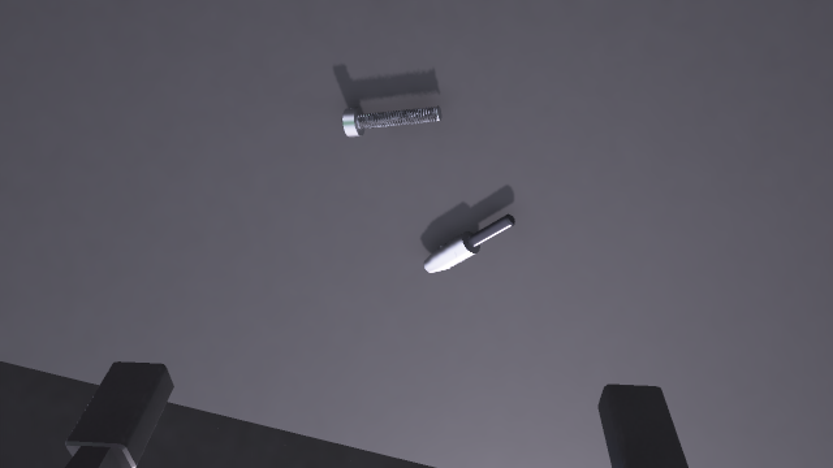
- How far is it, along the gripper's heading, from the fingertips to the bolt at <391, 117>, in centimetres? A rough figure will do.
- 7 cm or so.
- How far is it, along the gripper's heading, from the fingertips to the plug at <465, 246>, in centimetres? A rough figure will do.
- 7 cm or so.
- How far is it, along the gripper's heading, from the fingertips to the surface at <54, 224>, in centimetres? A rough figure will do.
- 11 cm or so.
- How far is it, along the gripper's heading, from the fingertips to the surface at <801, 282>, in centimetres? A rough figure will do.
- 7 cm or so.
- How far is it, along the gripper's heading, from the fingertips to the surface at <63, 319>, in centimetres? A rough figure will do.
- 13 cm or so.
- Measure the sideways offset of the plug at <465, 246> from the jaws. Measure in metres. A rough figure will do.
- Probably 0.02 m to the right.
